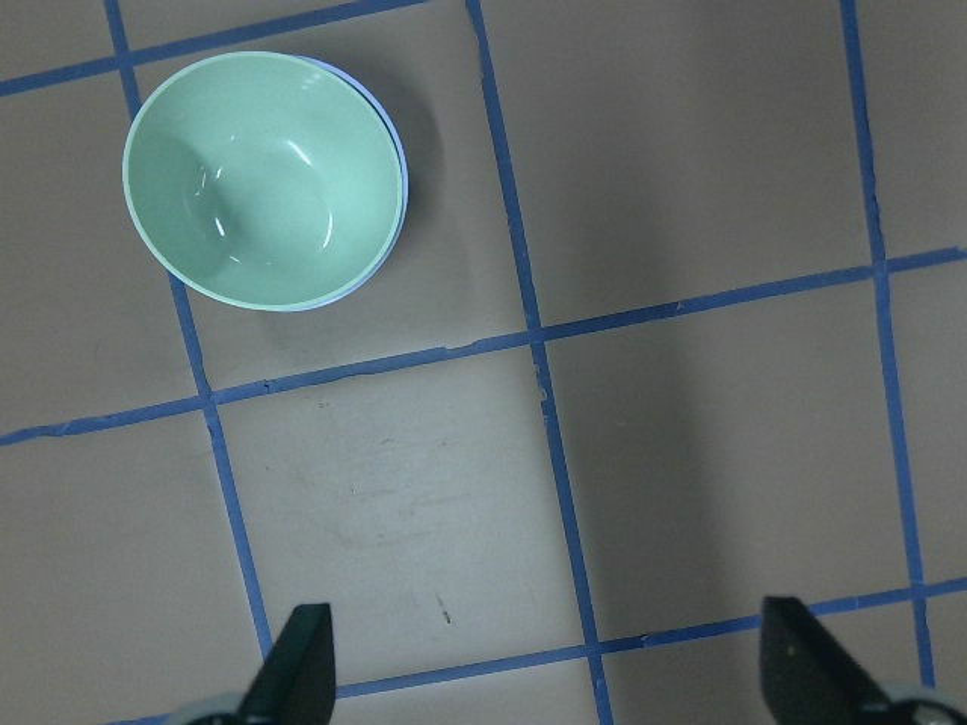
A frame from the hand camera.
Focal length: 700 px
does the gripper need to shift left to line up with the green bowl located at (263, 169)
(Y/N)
Y.
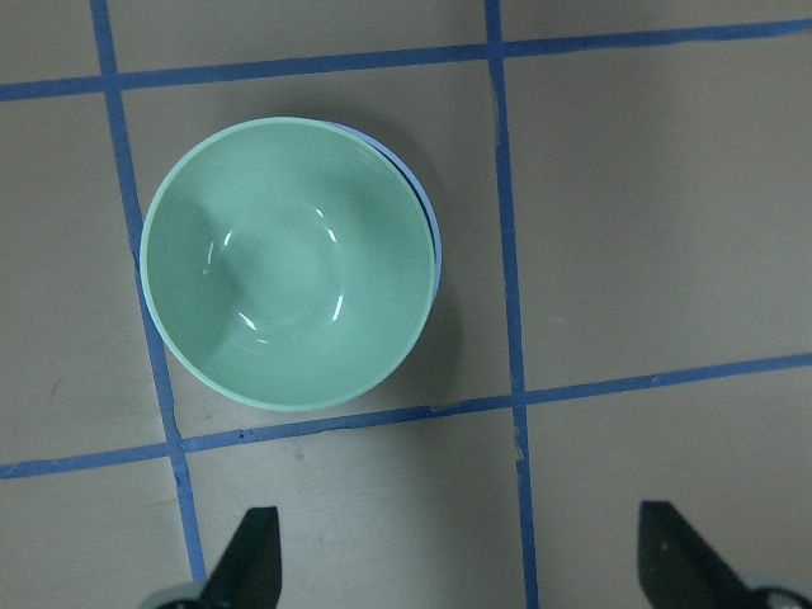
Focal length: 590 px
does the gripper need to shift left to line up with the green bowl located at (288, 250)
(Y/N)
Y.
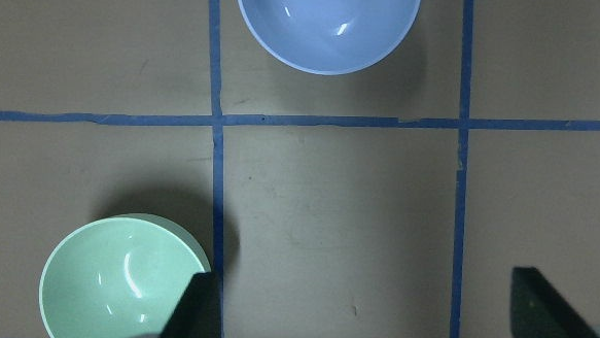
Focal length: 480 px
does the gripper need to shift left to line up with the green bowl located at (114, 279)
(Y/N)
Y.
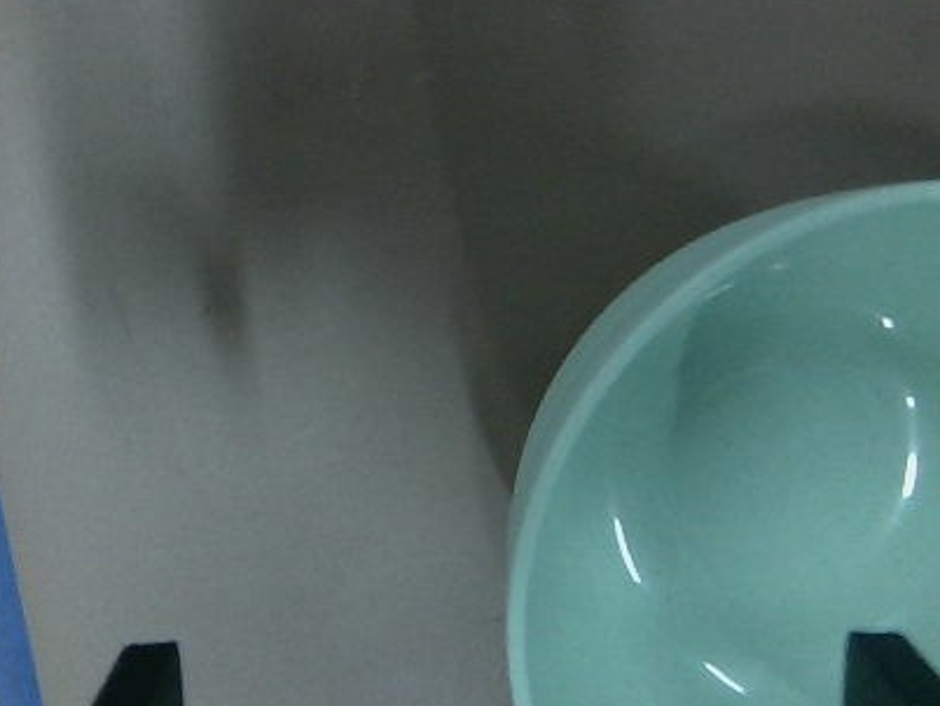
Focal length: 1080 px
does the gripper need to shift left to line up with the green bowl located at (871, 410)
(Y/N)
N.
